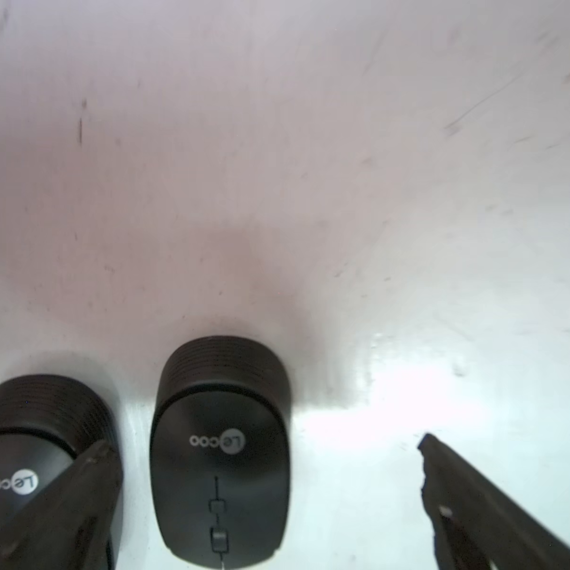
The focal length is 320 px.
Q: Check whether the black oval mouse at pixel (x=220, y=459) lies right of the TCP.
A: Nope.
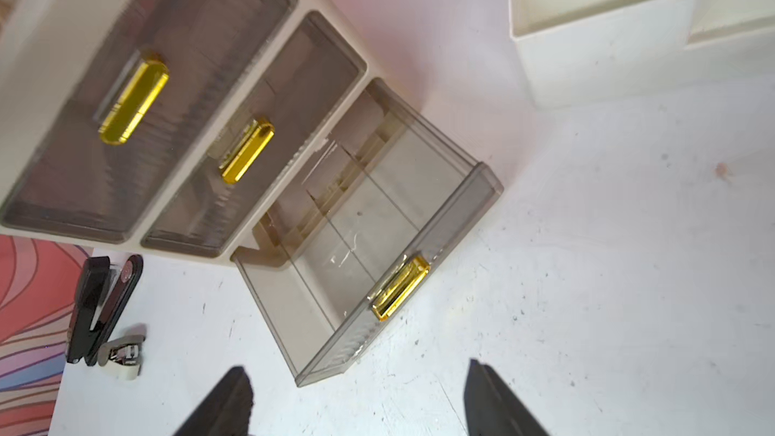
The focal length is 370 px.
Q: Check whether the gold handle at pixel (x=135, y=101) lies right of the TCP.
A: Nope.
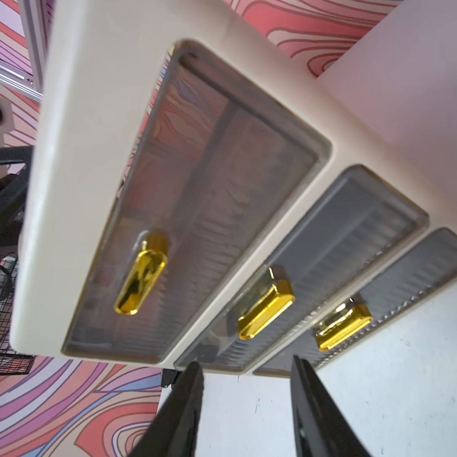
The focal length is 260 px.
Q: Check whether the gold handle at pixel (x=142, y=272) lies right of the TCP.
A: Nope.
